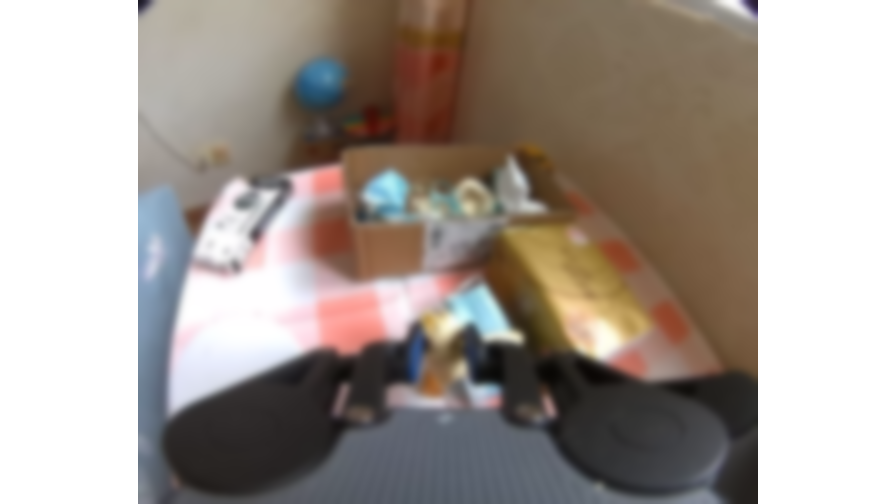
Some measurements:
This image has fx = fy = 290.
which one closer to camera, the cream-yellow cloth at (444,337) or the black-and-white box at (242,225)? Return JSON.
{"answer": "cream-yellow cloth"}
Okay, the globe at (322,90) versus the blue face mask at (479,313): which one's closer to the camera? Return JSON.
{"answer": "blue face mask"}
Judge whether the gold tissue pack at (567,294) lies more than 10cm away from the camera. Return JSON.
{"answer": true}
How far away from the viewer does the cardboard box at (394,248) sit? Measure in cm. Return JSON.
{"answer_cm": 23.5}
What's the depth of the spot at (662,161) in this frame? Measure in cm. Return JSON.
{"answer_cm": 29.4}
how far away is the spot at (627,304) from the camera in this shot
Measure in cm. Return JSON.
{"answer_cm": 20.0}
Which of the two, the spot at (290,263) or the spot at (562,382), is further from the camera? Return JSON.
{"answer": "spot at (290,263)"}
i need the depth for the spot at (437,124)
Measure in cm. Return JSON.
{"answer_cm": 81.7}
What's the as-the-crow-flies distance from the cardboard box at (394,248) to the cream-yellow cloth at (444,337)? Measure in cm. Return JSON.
{"answer_cm": 10.9}
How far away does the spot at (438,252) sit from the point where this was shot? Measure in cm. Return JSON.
{"answer_cm": 25.5}
